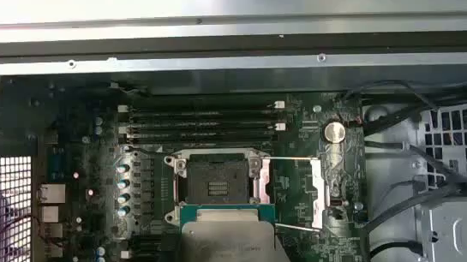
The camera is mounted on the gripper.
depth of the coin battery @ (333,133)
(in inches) 13
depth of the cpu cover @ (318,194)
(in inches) 12
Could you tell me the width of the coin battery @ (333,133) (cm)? 2
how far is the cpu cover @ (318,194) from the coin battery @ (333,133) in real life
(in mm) 60
